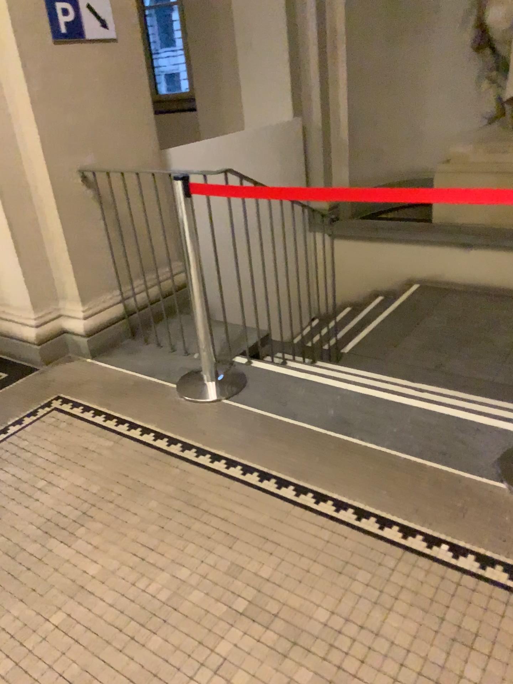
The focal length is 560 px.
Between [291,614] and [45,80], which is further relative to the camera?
[45,80]

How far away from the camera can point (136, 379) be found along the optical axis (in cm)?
293

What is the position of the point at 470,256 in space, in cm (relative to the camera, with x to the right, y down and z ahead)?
(178, -65, 467)

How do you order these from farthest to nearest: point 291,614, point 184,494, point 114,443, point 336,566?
point 114,443 → point 184,494 → point 336,566 → point 291,614

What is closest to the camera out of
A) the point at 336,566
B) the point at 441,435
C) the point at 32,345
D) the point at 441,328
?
the point at 336,566

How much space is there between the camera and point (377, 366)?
146 inches

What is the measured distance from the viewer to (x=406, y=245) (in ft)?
16.2

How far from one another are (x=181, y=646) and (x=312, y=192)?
1.55m

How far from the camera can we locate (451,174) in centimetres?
488

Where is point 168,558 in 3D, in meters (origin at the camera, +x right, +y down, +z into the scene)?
(-0.28, 0.72, 1.80)

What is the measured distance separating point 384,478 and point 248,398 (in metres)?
0.80

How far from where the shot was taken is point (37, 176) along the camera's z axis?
2947 mm

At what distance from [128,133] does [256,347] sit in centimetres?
145

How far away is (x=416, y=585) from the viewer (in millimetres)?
1614

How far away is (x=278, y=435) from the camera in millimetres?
2359

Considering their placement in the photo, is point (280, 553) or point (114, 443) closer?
point (280, 553)

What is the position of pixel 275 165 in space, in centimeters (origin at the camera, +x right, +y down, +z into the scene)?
(17, -144, 478)

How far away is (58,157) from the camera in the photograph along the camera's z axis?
9.68ft

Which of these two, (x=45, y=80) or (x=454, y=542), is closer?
(x=454, y=542)

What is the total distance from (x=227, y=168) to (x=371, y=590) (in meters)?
3.41

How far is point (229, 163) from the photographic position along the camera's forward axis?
4328 mm

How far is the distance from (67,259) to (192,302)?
90 cm

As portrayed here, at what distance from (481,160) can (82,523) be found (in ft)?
13.7
